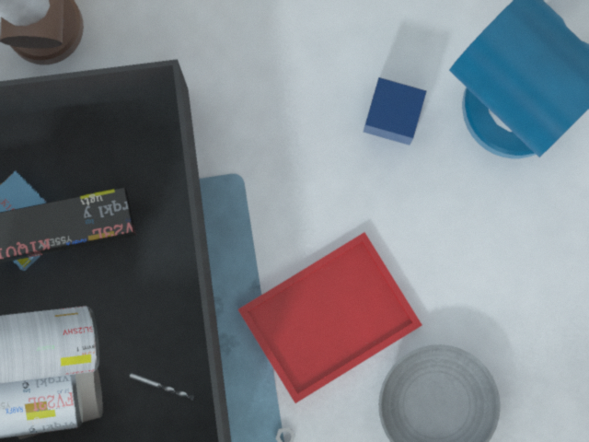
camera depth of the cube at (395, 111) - 1.72 m
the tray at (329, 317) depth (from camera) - 1.75 m
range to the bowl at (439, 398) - 1.74 m
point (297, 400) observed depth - 1.73 m
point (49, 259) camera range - 1.76 m
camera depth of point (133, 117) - 1.77 m
